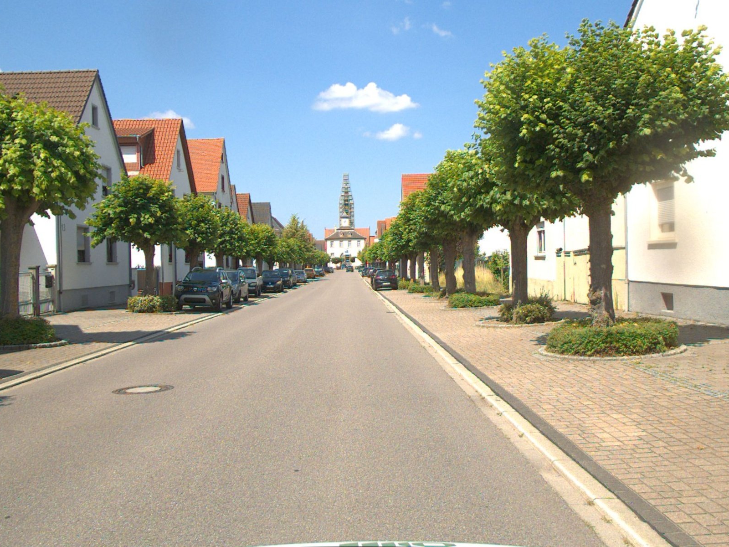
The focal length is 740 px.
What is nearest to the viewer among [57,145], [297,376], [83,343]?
[297,376]

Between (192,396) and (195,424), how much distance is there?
4.95 feet

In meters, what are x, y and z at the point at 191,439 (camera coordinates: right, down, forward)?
(-1.53, 1.39, 6.48)

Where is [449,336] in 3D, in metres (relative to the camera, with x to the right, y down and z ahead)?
(1.87, 1.33, 16.30)

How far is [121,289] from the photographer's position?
111 feet

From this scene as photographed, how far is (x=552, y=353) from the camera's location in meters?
11.8

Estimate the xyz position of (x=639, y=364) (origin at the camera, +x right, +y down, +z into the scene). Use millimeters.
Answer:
(3847, 1219, 10346)

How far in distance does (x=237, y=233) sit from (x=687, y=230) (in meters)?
29.3

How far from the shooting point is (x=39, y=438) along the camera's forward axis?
267 inches

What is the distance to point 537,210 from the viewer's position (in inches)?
672

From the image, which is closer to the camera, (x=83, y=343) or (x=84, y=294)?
(x=83, y=343)

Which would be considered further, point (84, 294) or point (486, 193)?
point (84, 294)

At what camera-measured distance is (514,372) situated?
1059 centimetres

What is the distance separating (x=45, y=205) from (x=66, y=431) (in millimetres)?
10595

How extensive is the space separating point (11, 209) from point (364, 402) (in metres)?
11.0

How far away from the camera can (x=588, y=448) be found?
6.13 meters

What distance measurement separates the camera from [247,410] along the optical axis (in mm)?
7812

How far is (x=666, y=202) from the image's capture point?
58.7ft

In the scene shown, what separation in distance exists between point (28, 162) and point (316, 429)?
1084 cm

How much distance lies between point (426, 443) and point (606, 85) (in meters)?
6.27

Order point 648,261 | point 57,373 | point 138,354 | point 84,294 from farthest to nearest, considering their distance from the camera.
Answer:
point 84,294, point 648,261, point 138,354, point 57,373

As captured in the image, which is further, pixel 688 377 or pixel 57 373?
pixel 57 373

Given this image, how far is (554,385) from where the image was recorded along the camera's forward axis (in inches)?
363
